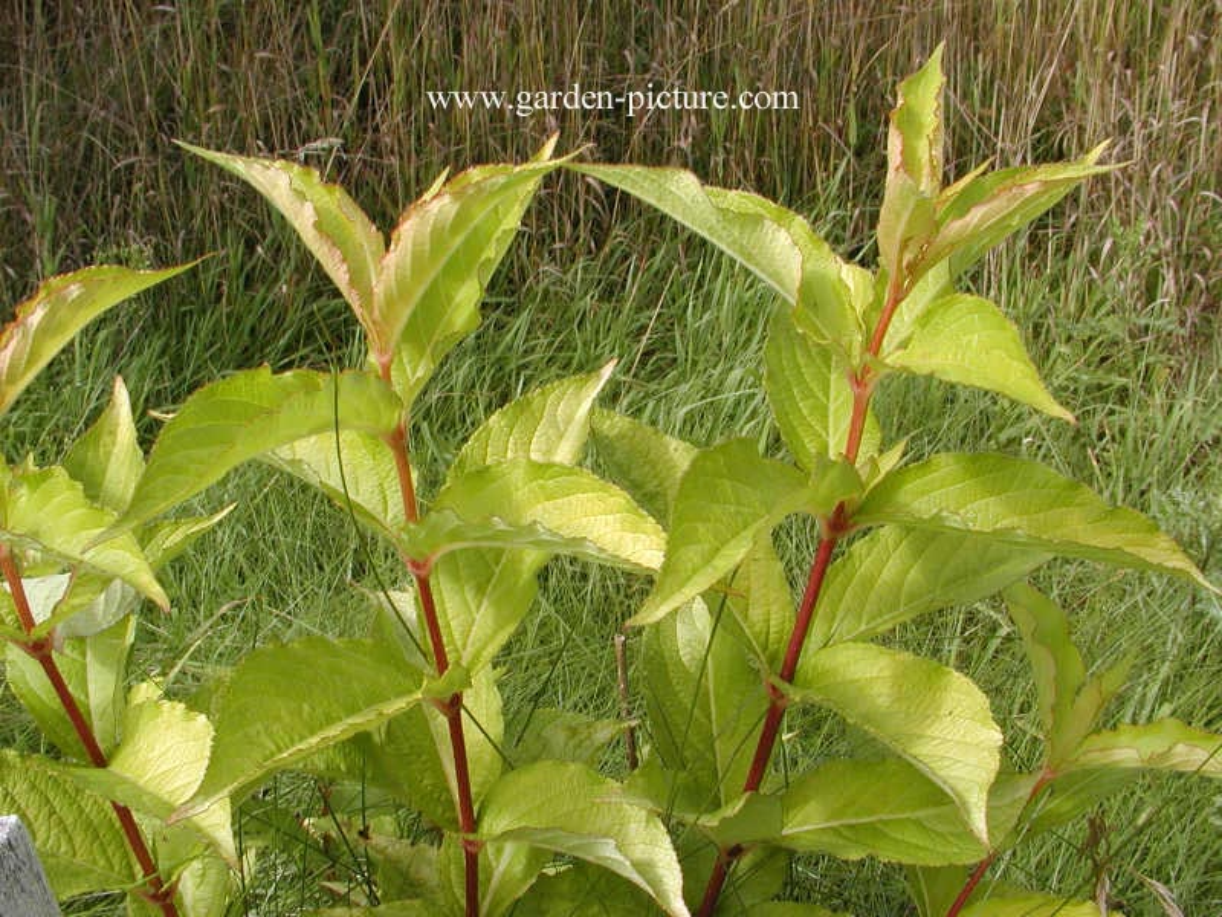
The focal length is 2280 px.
the shaded leaf at [304, 708] overall length ... 10cm
